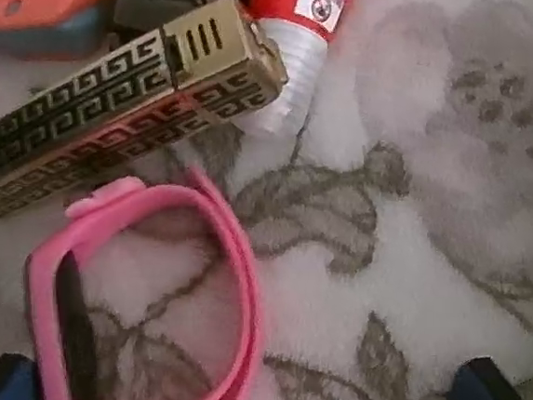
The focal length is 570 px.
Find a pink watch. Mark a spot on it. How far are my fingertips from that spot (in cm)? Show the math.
Where the fingertips would meet: pixel (245, 358), depth: about 12.9 cm
Pink watch: pixel (52, 273), depth: about 12.4 cm
Ahead = object depth - fingertip depth = 12.4 - 12.9 = -0.5 cm
Right of the fingertips: about -4.4 cm
Down from the fingertips: about -2.0 cm
Total distance = sqrt(ahead^2 + right^2 + down^2) = sqrt((-0.5)^2 + (-4.4)^2 + (-2.0)^2) = 4.9 cm
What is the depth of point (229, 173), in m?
0.131
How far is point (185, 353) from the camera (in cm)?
12.4
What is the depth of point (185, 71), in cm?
10.2
